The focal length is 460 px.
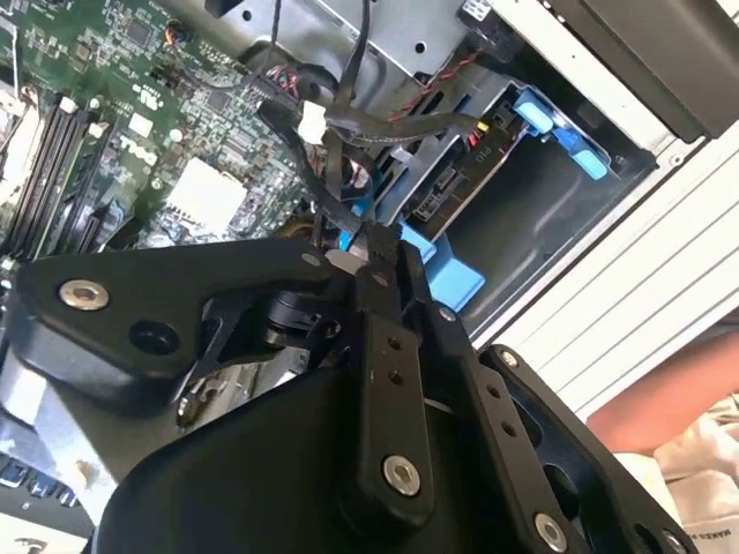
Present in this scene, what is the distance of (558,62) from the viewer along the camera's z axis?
0.517 ft

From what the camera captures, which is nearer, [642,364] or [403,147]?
[403,147]

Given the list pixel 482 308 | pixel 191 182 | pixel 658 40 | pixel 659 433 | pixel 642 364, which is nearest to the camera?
pixel 658 40

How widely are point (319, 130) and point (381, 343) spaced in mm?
164

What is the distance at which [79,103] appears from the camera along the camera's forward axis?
0.980 feet

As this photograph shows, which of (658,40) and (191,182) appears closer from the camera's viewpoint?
(658,40)

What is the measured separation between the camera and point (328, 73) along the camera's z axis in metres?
0.29

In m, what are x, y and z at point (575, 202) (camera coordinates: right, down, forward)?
(0.099, -0.035, 0.217)

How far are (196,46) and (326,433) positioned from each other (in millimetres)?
289

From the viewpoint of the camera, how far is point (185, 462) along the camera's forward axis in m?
0.06

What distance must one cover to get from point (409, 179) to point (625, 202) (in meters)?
0.09

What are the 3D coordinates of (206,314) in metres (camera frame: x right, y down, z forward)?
(-0.032, 0.007, 0.089)

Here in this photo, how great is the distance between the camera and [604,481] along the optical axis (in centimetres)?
8.6

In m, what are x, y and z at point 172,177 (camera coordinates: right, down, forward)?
(-0.141, -0.071, 0.327)

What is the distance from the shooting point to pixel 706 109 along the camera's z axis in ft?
0.54

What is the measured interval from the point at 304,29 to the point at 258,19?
0.03 meters

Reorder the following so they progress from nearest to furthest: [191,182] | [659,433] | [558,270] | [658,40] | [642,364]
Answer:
[658,40], [558,270], [191,182], [642,364], [659,433]

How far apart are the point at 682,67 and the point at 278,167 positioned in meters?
0.24

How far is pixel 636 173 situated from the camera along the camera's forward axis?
0.19 m

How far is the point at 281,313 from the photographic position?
0.10 meters

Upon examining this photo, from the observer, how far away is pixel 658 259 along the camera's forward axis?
0.40m

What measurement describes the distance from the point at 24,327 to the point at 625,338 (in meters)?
0.48

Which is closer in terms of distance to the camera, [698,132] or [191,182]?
[698,132]
